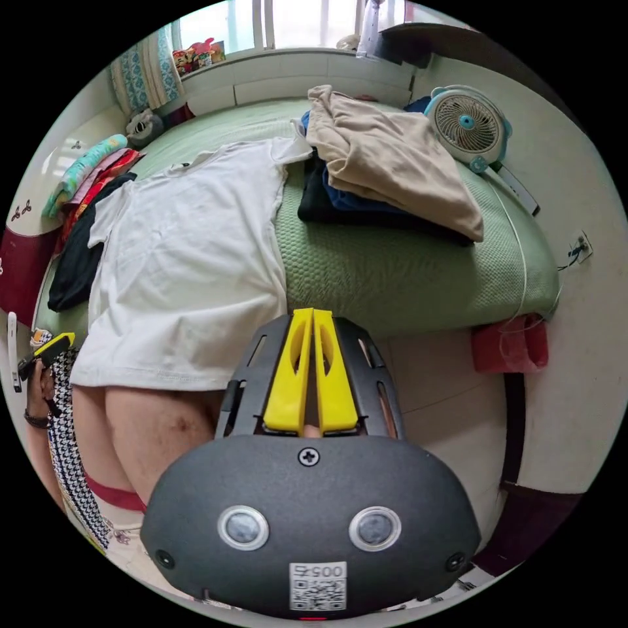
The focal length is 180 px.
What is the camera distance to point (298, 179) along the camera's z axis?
0.963 feet

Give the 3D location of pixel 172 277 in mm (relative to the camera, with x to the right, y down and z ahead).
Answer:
(-235, -70, 240)

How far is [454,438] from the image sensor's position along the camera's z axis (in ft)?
2.029

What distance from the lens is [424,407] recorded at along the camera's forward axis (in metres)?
0.674

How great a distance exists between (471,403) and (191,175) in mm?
1420

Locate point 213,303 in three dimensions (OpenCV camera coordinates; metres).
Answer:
(-0.147, -0.024, 0.238)

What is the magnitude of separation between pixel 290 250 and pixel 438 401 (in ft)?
2.868

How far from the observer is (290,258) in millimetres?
243

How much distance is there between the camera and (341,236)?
24.8cm

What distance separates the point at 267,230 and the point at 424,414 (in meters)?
0.886

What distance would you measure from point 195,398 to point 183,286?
0.553 feet

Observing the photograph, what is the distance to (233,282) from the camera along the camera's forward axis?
23.9 cm

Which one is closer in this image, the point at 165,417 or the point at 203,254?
the point at 165,417

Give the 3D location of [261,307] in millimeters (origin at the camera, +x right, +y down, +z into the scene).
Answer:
(-73, -16, 237)

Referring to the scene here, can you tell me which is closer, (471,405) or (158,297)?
(158,297)

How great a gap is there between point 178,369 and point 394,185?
0.329 metres

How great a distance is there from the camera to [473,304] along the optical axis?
0.887 feet

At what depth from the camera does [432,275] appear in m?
0.253

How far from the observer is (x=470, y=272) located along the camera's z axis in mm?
256

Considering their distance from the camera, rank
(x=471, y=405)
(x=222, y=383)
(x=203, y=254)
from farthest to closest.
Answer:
(x=471, y=405) → (x=203, y=254) → (x=222, y=383)

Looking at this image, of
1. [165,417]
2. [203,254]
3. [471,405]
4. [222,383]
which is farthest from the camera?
[471,405]

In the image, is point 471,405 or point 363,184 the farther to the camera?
point 471,405

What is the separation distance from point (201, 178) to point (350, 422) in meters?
0.548
